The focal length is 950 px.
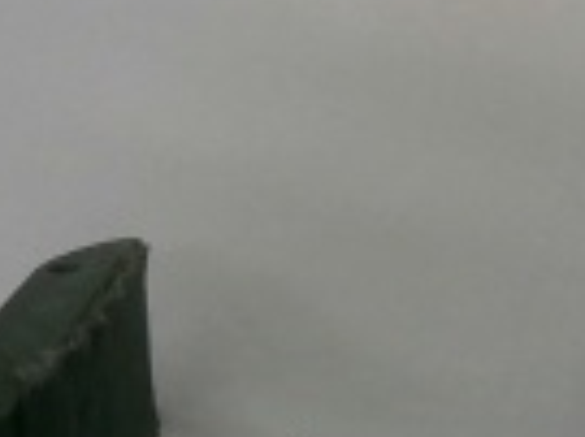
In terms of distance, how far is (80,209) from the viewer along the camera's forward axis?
122 mm

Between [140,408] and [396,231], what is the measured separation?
1.78 inches

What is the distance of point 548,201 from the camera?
122 mm

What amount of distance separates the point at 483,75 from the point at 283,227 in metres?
0.037

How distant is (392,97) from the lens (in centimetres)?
13.1

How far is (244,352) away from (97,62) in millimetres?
50

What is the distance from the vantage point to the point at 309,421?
0.351ft

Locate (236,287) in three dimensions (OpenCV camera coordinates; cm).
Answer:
(-0.7, 0.9, 11.6)

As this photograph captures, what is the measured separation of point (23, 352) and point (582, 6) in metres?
0.102

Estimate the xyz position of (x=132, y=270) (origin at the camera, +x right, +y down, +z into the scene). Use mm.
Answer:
(-15, 5, 88)

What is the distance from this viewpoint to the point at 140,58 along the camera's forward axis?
5.33 inches

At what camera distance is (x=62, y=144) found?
5.04 inches

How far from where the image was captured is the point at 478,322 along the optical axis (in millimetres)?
113

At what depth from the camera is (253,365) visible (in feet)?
0.363

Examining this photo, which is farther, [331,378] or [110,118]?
[110,118]

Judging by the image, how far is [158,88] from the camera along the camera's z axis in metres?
0.132

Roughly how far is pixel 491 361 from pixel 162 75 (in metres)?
0.060

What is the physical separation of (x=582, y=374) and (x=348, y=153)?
0.042 m

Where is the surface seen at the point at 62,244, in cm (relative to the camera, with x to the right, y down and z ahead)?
(-2.9, 0.3, 11.9)

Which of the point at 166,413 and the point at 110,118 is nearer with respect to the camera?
the point at 166,413
